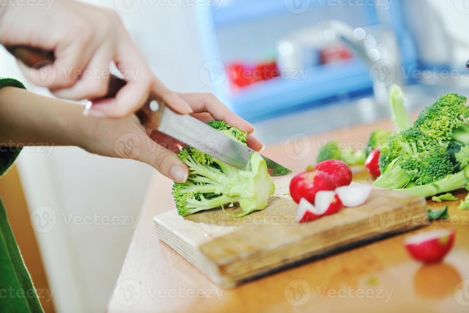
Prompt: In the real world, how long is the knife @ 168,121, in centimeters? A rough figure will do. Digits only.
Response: 26

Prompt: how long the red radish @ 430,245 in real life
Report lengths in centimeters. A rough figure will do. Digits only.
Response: 3

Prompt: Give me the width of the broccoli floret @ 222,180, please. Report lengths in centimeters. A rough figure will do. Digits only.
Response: 8

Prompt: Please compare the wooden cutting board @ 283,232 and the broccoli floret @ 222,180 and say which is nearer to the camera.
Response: wooden cutting board

